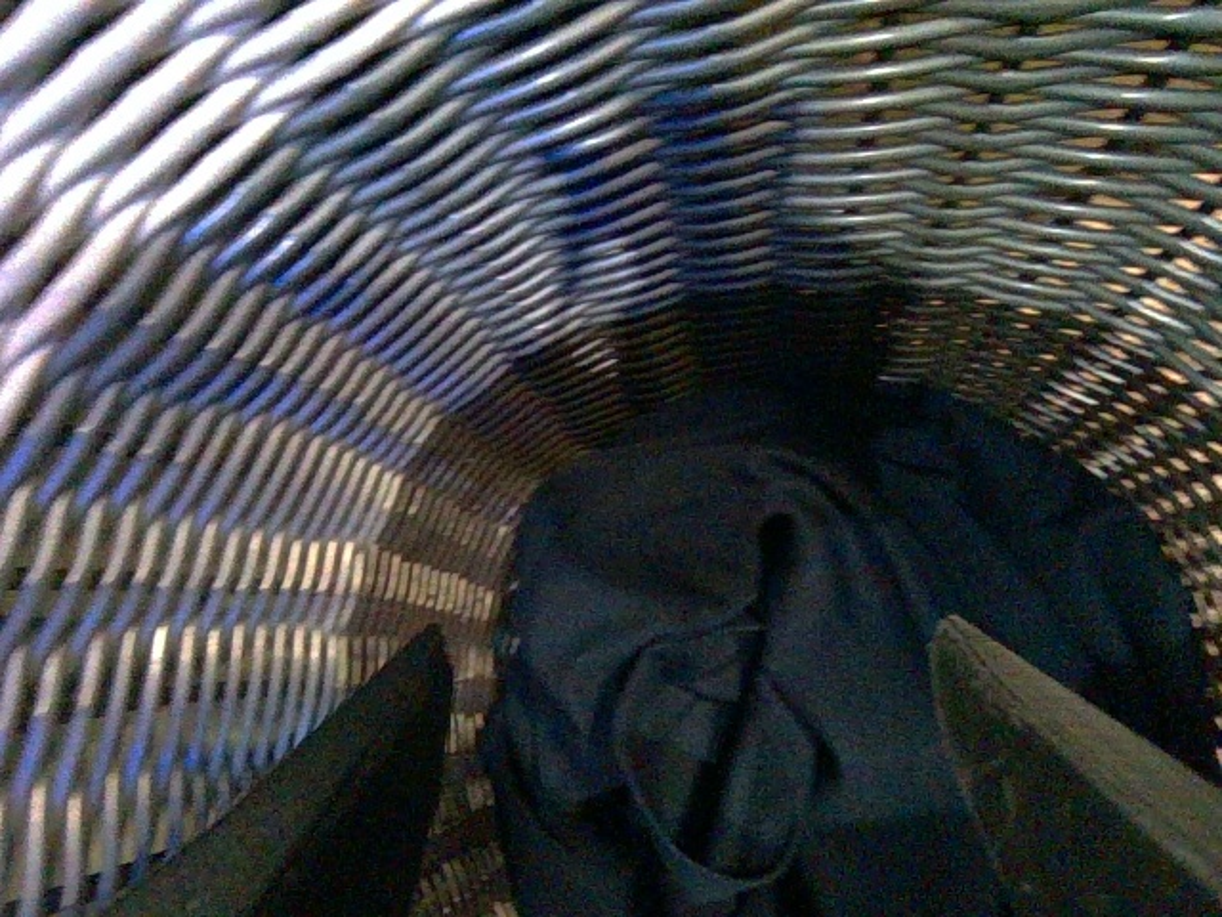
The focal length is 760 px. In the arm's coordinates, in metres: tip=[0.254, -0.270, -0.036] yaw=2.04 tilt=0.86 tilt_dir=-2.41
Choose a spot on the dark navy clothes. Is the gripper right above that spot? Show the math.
Dark navy clothes: at (802, 652)
Going straight down, the gripper lands at: (770, 675)
Gap right in the image ≈ 0.010 m
Gap up in the image ≈ 0.007 m
Image right, in the arm's axes = (cos(yaw), sin(yaw)) = (cos(2.04), sin(2.04)) = (-0.452, 0.892)
Image up, in the arm's axes = (-sin(yaw), cos(yaw)) = (-0.892, -0.452)
Move = gap right × image right + gap up × image up = 0.010 × (-0.452, 0.892) + 0.007 × (-0.892, -0.452) = (-0.011, 0.006) m
Goal = tip + move = (0.254, -0.270) + (-0.011, 0.006) = (0.243, -0.264) m
Distance to move = √((-0.011)² + 0.006²) = 0.013 m
Lined up (within 0.02 m)? 0.013 < 0.02, so yes
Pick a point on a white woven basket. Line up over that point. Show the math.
White woven basket: at (289, 383)
Going straight down, the gripper lands at: (770, 675)
Gap right in the image ≈ -0.114 m
Gap up in the image ≈ 0.072 m
Image right, in the arm's axes = (cos(yaw), sin(yaw)) = (cos(2.04), sin(2.04)) = (-0.452, 0.892)
Image up, in the arm's axes = (-sin(yaw), cos(yaw)) = (-0.892, -0.452)
Move = gap right × image right + gap up × image up = -0.114 × (-0.452, 0.892) + 0.072 × (-0.892, -0.452) = (-0.013, -0.134) m
Goal = tip + move = (0.254, -0.270) + (-0.013, -0.134) = (0.241, -0.404) m
Distance to move = √((-0.013)² + (-0.134)²) = 0.135 m
Lined up already (within 0.02 m)? 0.135 ≥ 0.02, so no
